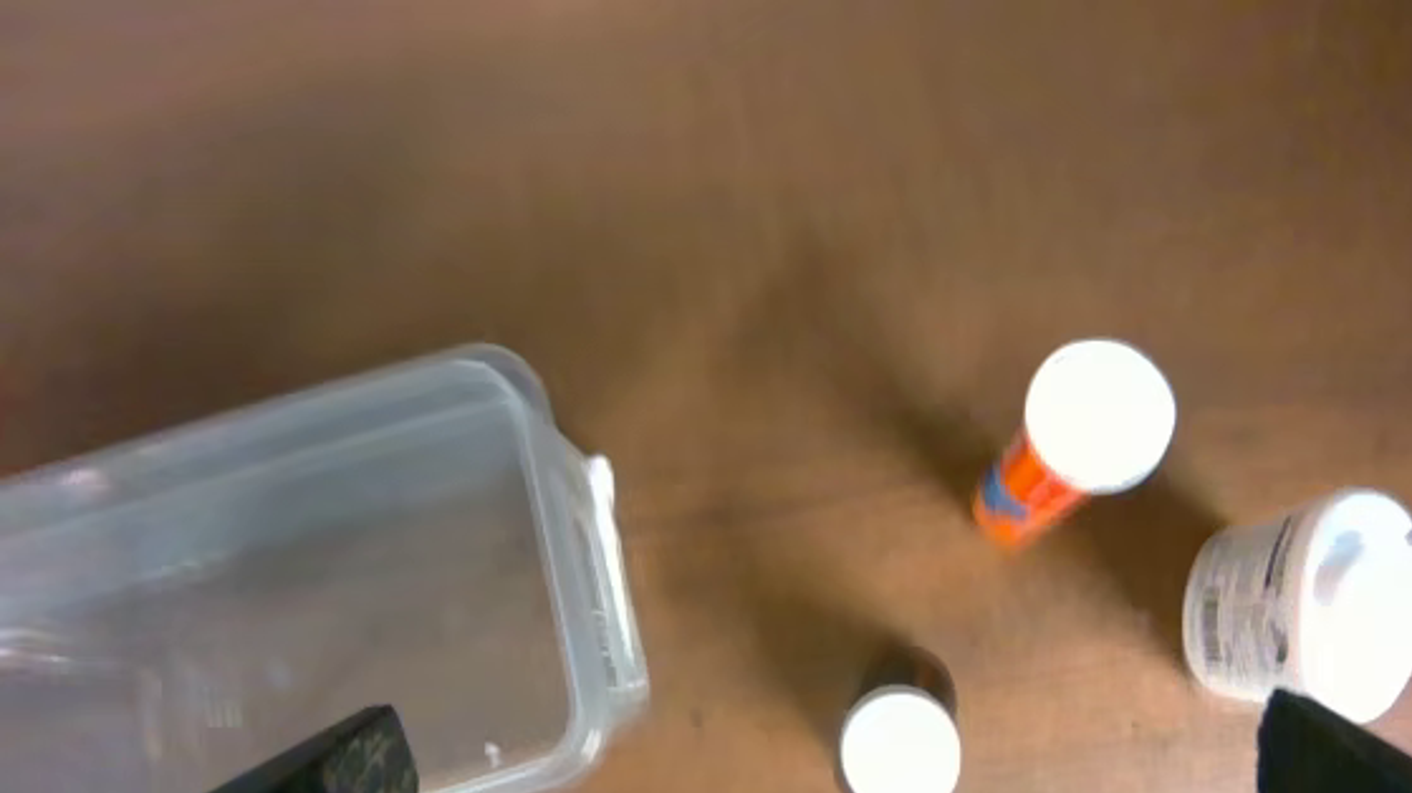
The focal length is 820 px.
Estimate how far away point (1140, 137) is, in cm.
36.3
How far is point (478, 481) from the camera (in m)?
0.347
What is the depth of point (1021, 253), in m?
0.354
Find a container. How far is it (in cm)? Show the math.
Pixel: (1087, 450)
Endpoints: (1024, 424), (1140, 482)
Size in the image = sqrt((1140 - 1024)^2 + (482 - 424)^2) = 130 px
Real size: about 3.0 cm
Distance = focal length * real size / size in the image = 820 * 3.0 / 130 = 18.9 cm
